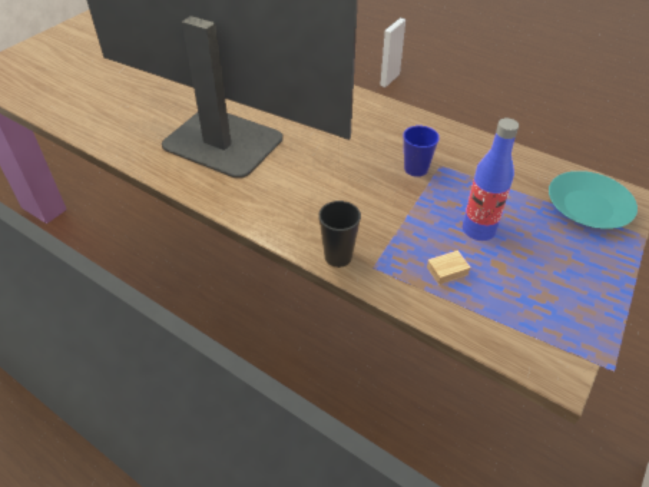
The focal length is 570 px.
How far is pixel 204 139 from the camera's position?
118.6 cm

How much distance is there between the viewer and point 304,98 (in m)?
1.008

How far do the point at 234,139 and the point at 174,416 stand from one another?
57.7 centimetres

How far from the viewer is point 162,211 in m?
2.304

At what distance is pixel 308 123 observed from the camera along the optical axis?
3.430 feet

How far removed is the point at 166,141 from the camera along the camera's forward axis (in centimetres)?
119.7

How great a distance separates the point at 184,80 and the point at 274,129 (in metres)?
0.213

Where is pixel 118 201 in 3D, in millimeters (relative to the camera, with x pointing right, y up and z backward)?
(-853, 176, -2342)

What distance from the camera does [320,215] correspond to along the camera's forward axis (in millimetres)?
920

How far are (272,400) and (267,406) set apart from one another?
0.081 ft

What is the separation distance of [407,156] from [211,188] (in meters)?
0.387

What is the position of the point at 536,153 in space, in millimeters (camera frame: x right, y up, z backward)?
(437, 186, -1189)

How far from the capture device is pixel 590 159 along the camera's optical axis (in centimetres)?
253.6

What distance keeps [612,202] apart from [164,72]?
91.0 cm

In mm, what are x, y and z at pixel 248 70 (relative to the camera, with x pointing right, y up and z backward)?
(-139, 316, -1031)

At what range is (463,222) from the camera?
3.404 ft

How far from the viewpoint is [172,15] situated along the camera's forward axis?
3.380 ft

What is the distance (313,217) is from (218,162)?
24.2 cm
